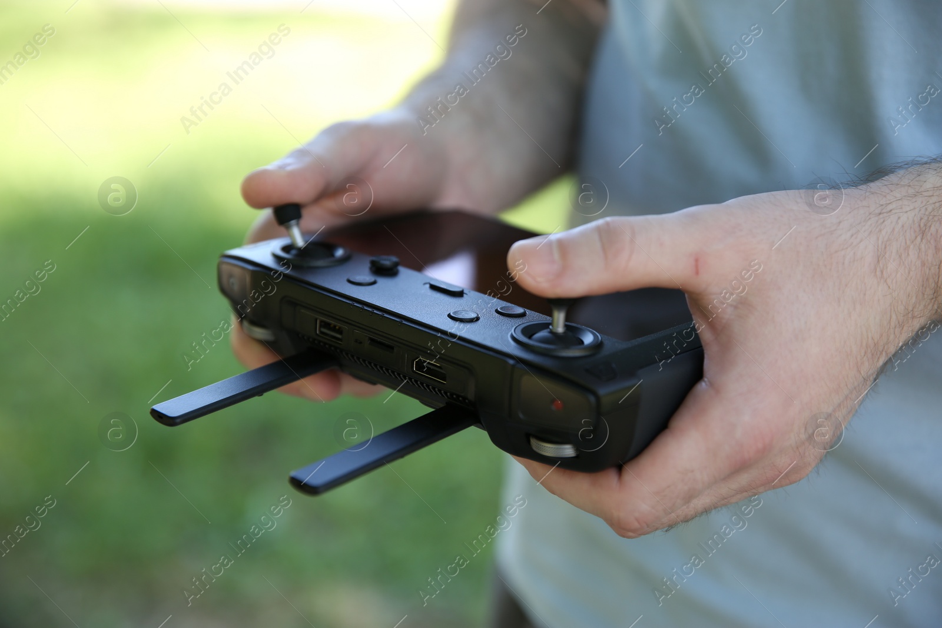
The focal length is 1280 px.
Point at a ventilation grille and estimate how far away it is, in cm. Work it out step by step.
Location: (390, 371)
Edges: (298, 335), (473, 405)
Span in the image = √((473 − 298)² + (405 − 335)²) = 188 px
Real span ≈ 6.9 cm
Distance = focal length × real span / span in the image = 1280 × 6.9 / 188 = 47.0 cm
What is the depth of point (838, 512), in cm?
55.0
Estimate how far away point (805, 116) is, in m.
0.552
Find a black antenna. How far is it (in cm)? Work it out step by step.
Location: (381, 450)
Edges: (293, 486), (474, 412)
Span in the image = √((474 − 293)² + (486 − 412)²) = 196 px
Real span ≈ 6.5 cm
Distance = focal length × real span / span in the image = 1280 × 6.5 / 196 = 42.4 cm
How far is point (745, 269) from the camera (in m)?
0.453
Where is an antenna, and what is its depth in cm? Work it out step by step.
Location: (241, 387)
Edges: (155, 417), (334, 357)
Span in the image = √((334 − 155)² + (417 − 357)²) = 189 px
Real span ≈ 6.8 cm
Distance = focal length × real span / span in the image = 1280 × 6.8 / 189 = 46.1 cm
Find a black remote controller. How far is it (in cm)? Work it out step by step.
Location: (445, 359)
Edges: (234, 311), (678, 405)
Span in the image = √((678 − 234)² + (405 − 311)²) = 454 px
Real span ≈ 16.3 cm
Distance = focal length × real span / span in the image = 1280 × 16.3 / 454 = 46.0 cm
